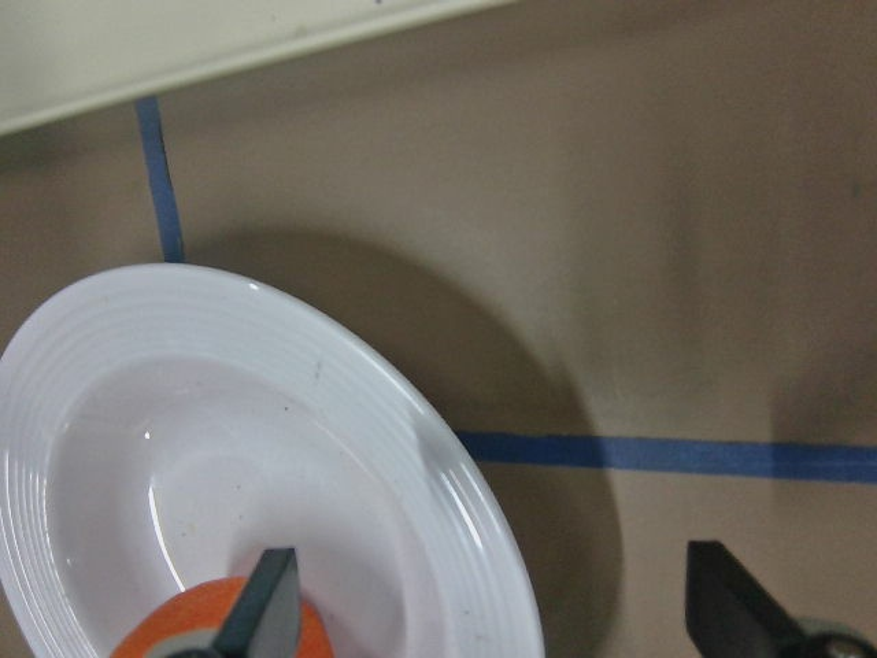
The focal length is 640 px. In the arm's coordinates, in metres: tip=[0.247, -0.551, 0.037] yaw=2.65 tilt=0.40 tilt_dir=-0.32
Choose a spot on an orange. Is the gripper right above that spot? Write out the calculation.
Orange: pixel (202, 606)
Where the gripper would land: (495, 547)
Offset right in the picture ≈ -0.096 m
Offset up in the picture ≈ -0.035 m
Picture right, in the arm's axes = (cos(yaw), sin(yaw)) = (cos(2.65), sin(2.65)) = (-0.882, 0.472)
Picture up, in the arm's axes = (-sin(yaw), cos(yaw)) = (-0.472, -0.882)
Move = offset right * picture right + offset up * picture up = -0.096 * (-0.882, 0.472) + (-0.035) * (-0.472, -0.882) = (0.101, -0.014) m
Target = tip + move = (0.247, -0.551) + (0.101, -0.014) = (0.348, -0.565) m
Distance to move = sqrt(0.101^2 + (-0.014)^2) = 0.102 m
Lined up (within 0.02 m)? 0.102 >= 0.02, so no
